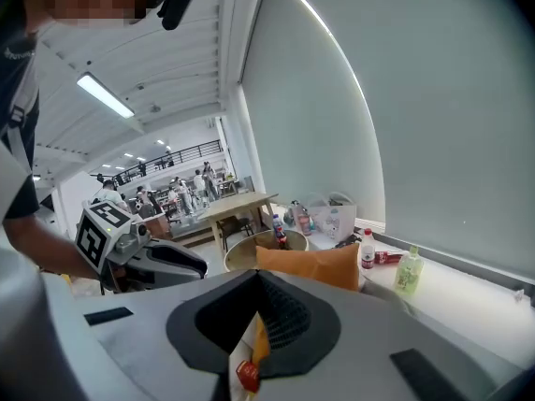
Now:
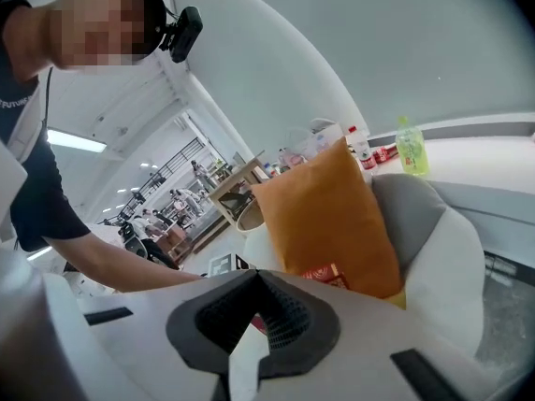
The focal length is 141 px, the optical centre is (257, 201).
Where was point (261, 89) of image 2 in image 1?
[300, 138]
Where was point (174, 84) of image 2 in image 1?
[221, 88]
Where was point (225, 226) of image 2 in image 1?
[209, 239]
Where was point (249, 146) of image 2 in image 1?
[264, 179]
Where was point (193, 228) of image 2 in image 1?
[178, 225]
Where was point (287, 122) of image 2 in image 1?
[309, 179]
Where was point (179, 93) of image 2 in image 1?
[221, 98]
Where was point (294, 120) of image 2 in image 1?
[317, 181]
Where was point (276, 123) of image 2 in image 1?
[299, 174]
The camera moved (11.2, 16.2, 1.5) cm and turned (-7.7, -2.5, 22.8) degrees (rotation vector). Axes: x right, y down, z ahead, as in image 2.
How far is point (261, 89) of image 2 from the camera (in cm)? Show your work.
In image 1: (300, 138)
Lens distortion: too large to triangulate
Depth by eye: about 101.6 cm
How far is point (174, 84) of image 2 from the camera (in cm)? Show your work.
In image 1: (221, 88)
Lens distortion: too large to triangulate
Depth by eye: about 197.8 cm
